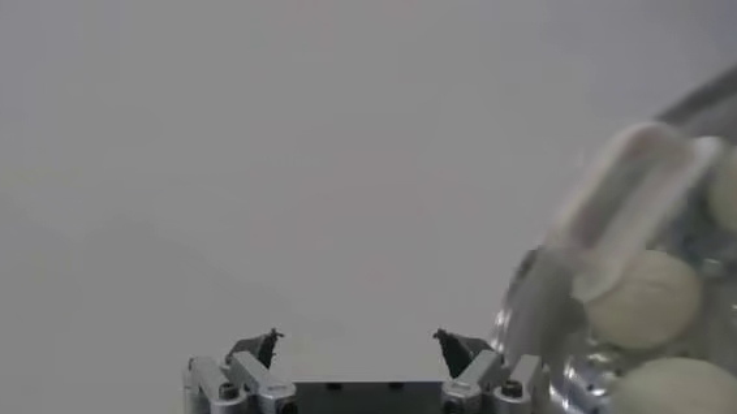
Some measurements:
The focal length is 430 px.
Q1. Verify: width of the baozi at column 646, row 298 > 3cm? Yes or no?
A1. yes

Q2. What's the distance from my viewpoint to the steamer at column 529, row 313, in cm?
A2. approx. 33.9cm

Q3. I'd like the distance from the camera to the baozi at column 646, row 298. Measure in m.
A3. approx. 0.296m

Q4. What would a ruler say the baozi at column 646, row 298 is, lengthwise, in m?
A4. approx. 0.076m

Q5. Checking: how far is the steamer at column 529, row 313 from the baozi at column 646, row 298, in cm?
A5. approx. 7.8cm

